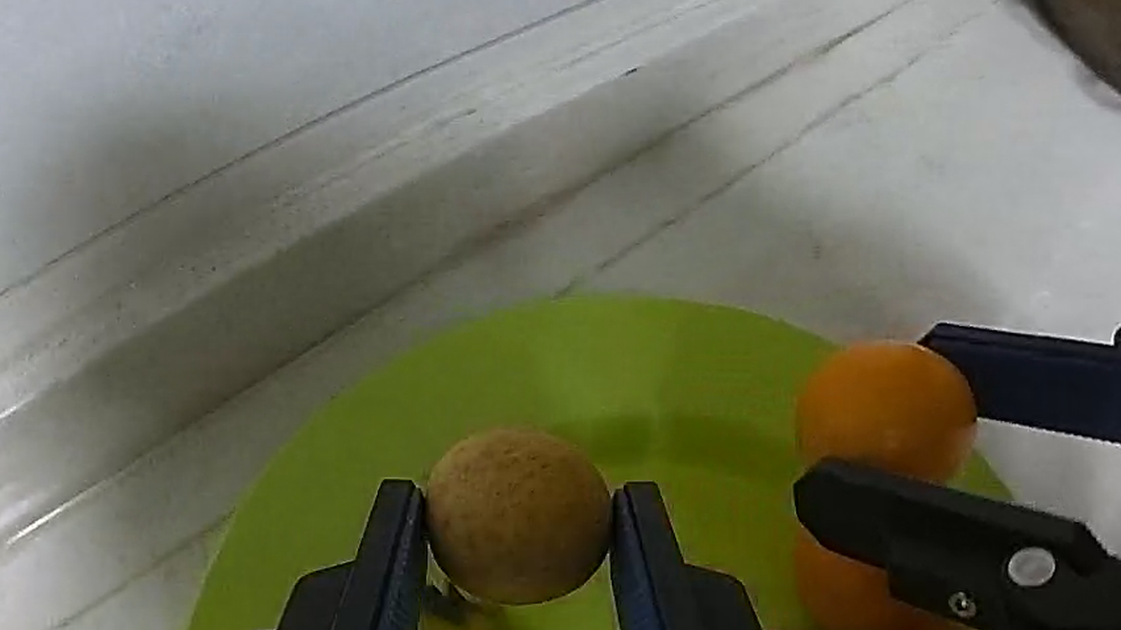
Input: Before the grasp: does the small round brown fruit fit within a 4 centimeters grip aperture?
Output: Yes
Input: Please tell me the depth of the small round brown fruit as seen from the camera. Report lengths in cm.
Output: 11.1 centimeters
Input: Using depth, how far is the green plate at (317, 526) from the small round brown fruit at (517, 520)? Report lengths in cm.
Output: 8.4 centimeters
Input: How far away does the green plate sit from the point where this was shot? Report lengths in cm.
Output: 17.8 centimeters
